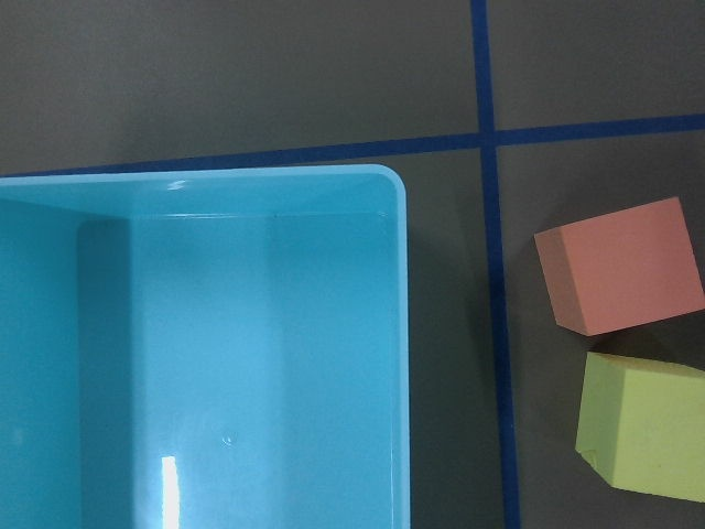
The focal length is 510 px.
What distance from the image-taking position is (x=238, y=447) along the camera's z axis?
35.2cm

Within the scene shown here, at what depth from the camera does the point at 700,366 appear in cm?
32.4

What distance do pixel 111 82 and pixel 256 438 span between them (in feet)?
0.89

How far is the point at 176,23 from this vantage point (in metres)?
0.36

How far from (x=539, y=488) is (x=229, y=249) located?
0.26 meters

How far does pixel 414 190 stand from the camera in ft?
1.12

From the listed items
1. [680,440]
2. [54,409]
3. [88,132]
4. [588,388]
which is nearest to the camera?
[680,440]

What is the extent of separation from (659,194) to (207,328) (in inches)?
12.23

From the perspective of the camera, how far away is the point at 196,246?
354mm

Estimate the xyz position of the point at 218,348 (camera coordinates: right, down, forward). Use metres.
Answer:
(-0.092, 0.057, 0.353)

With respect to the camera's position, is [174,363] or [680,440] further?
[174,363]

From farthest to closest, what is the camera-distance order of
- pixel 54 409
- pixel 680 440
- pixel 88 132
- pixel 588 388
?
pixel 88 132
pixel 54 409
pixel 588 388
pixel 680 440

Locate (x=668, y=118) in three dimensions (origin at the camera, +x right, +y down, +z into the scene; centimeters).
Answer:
(20.2, -9.5, 32.5)

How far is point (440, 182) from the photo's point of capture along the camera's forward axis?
340 mm

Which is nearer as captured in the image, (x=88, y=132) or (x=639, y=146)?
(x=639, y=146)

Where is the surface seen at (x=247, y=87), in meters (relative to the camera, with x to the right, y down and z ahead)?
(-0.073, -0.124, 0.353)

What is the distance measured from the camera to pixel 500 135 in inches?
13.24

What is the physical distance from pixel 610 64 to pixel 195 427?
1.205 ft

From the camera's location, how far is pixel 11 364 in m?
0.31

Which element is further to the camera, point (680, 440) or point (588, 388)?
point (588, 388)

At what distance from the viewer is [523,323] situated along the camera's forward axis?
335 mm

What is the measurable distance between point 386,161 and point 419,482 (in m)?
0.22

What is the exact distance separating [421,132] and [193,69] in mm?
165
